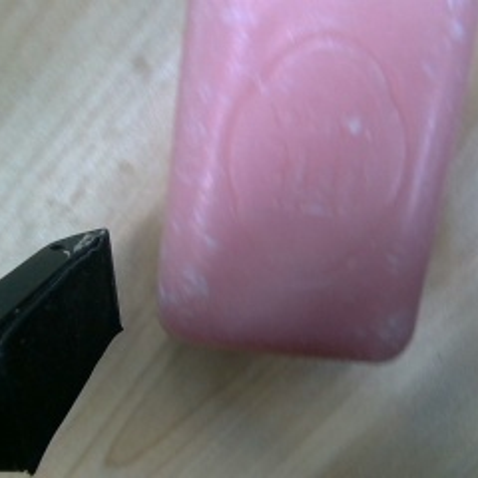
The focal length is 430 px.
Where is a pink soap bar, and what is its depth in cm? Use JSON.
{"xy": [323, 80], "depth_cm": 7.3}
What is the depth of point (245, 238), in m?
0.078
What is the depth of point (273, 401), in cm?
11.8
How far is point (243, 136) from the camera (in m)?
0.075
